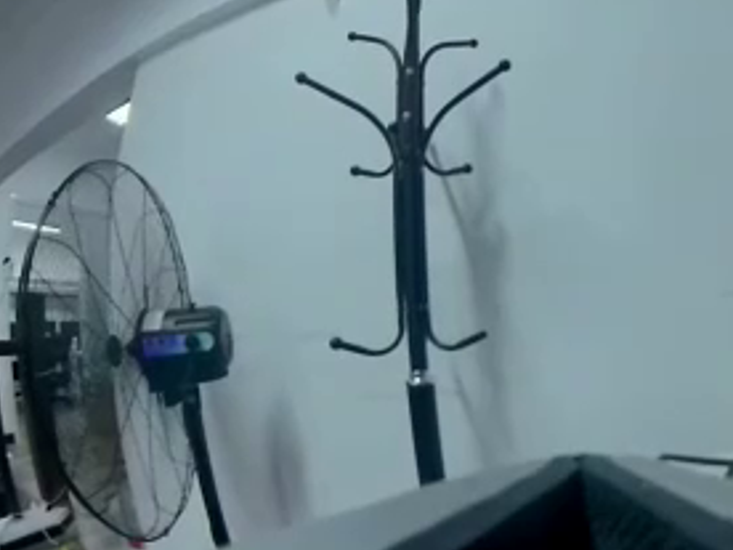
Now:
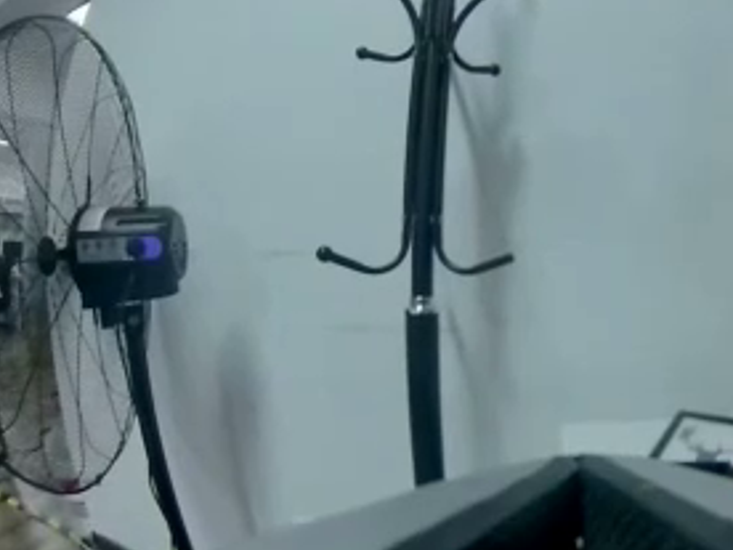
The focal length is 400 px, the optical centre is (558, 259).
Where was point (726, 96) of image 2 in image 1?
[684, 153]
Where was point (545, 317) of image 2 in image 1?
[538, 375]
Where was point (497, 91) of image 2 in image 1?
[478, 181]
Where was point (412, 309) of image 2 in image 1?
[412, 381]
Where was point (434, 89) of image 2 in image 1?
[411, 200]
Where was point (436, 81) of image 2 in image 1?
[412, 192]
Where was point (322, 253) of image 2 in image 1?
[334, 343]
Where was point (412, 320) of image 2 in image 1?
[413, 390]
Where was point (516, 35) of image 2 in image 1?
[490, 127]
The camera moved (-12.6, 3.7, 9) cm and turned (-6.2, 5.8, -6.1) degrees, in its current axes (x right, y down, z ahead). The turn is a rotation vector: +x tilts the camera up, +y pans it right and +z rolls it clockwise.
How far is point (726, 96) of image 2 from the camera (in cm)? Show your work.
Same point in image 1: (684, 153)
Lens distortion: too large to triangulate
Depth by eye: about 77.3 cm
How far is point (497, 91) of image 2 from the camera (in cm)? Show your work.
Same point in image 1: (478, 181)
Lens distortion: too large to triangulate
Depth by eye: about 75.4 cm
